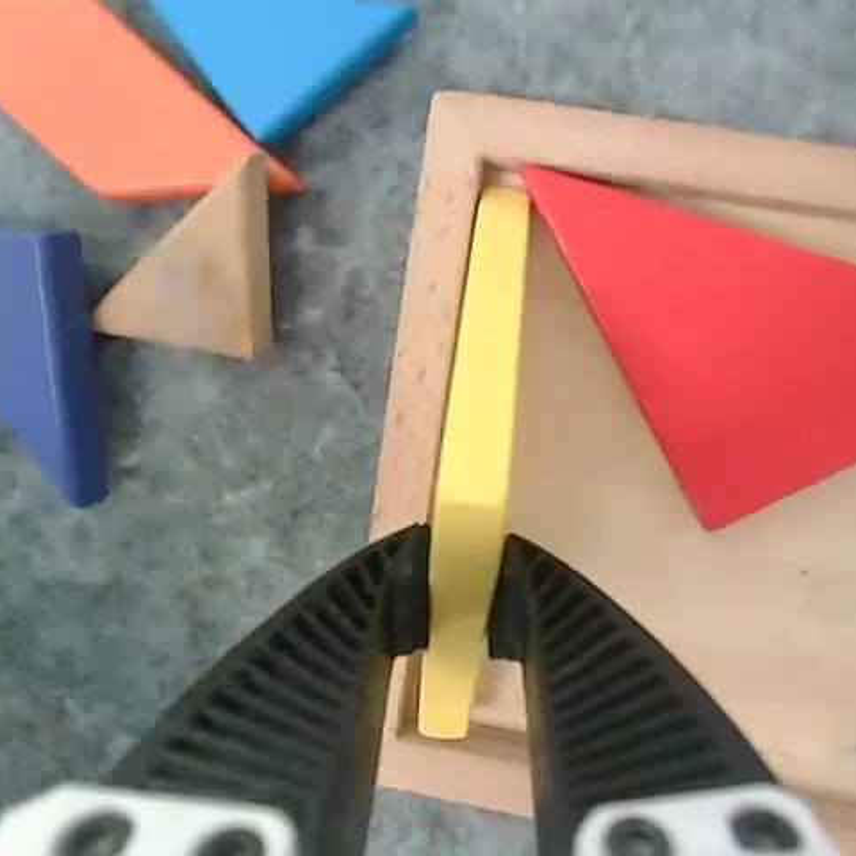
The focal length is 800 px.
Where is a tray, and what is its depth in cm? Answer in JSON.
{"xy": [730, 150], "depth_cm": 13.1}
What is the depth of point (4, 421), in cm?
14.7
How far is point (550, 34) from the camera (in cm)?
14.1
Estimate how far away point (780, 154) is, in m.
0.130
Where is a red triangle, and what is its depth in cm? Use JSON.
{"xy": [764, 357], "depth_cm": 13.2}
